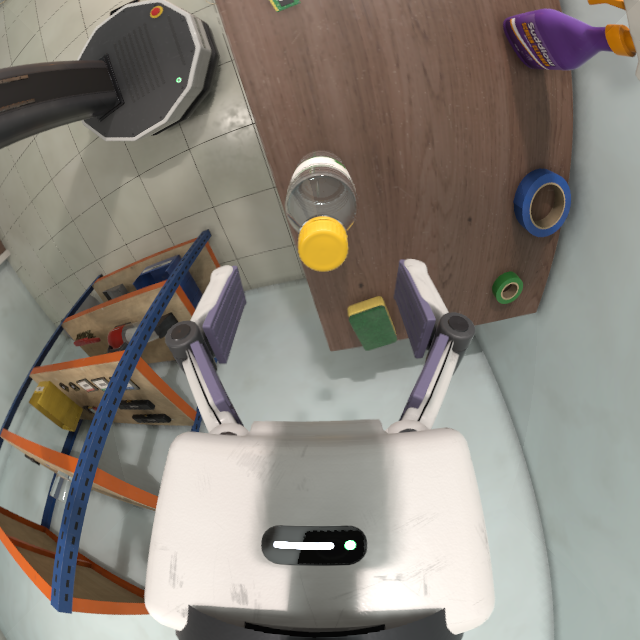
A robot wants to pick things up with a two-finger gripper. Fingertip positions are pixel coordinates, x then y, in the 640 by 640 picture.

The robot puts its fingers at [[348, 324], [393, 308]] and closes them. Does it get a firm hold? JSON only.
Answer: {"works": true}

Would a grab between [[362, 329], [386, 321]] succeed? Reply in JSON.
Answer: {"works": false, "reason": "too_narrow"}

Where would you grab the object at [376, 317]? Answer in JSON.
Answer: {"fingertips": [[350, 328], [394, 314]]}

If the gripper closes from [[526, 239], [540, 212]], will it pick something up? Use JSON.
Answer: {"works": true}

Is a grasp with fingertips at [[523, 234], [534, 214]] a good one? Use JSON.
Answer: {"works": true}

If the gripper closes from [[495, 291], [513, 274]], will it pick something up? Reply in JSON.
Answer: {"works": false, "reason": "too_narrow"}

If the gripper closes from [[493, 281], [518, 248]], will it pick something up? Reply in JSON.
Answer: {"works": false, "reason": "finger_hits_object"}

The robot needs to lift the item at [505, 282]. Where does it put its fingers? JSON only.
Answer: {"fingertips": [[490, 299], [522, 272]]}

